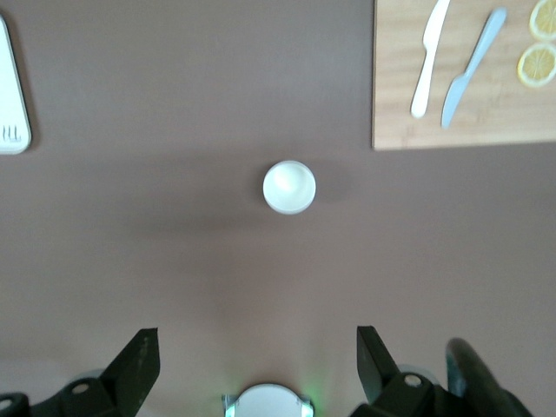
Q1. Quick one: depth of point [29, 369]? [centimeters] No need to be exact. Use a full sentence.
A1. In camera coordinates, point [29, 369] has a depth of 71 cm.

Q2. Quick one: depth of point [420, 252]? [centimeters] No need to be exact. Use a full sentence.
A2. In camera coordinates, point [420, 252] has a depth of 61 cm.

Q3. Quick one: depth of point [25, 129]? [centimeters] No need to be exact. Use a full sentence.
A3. In camera coordinates, point [25, 129] has a depth of 55 cm.

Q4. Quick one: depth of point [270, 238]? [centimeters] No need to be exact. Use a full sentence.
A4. In camera coordinates, point [270, 238] has a depth of 61 cm.

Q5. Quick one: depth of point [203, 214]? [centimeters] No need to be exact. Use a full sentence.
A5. In camera coordinates, point [203, 214] has a depth of 59 cm.

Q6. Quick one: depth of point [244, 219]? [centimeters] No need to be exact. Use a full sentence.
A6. In camera coordinates, point [244, 219] has a depth of 60 cm.

